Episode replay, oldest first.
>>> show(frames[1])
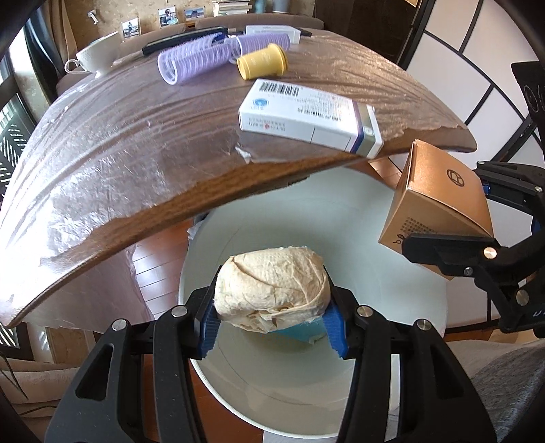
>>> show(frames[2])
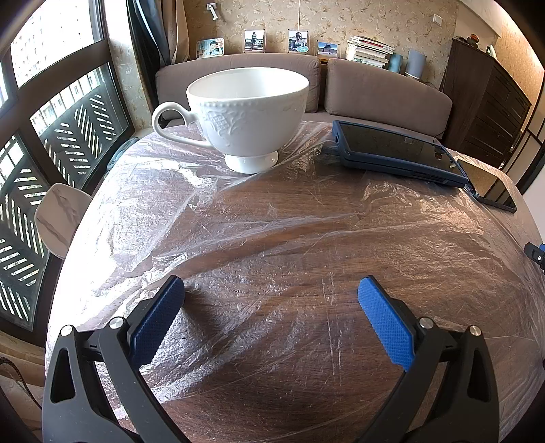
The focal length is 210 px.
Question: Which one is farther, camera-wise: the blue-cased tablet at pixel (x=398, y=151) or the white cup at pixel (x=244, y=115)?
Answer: the blue-cased tablet

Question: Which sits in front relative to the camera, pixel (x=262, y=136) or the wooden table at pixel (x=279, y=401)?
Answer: the wooden table at pixel (x=279, y=401)

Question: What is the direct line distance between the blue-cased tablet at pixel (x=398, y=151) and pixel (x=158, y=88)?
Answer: roughly 49.1 inches

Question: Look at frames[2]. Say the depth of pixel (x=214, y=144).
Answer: roughly 5.1 inches

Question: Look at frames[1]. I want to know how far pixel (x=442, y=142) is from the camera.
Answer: roughly 6.0 inches

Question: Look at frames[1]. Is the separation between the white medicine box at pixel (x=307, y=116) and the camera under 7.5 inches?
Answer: yes

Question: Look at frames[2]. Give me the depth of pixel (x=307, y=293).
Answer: roughly 4.2 inches

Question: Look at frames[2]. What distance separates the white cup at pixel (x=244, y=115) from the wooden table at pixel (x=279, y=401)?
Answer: roughly 5.8 inches

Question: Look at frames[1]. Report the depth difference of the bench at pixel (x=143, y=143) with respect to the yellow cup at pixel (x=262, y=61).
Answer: roughly -1.0 inches

